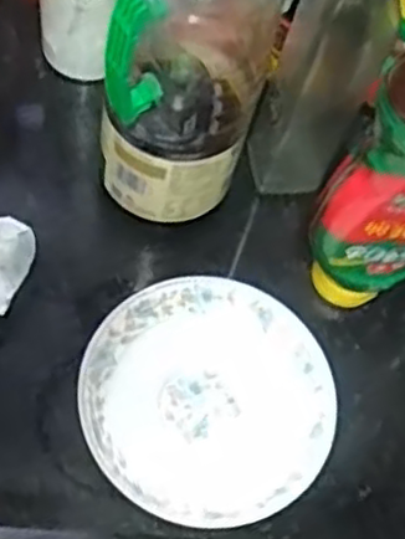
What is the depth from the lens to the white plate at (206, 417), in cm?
58.6
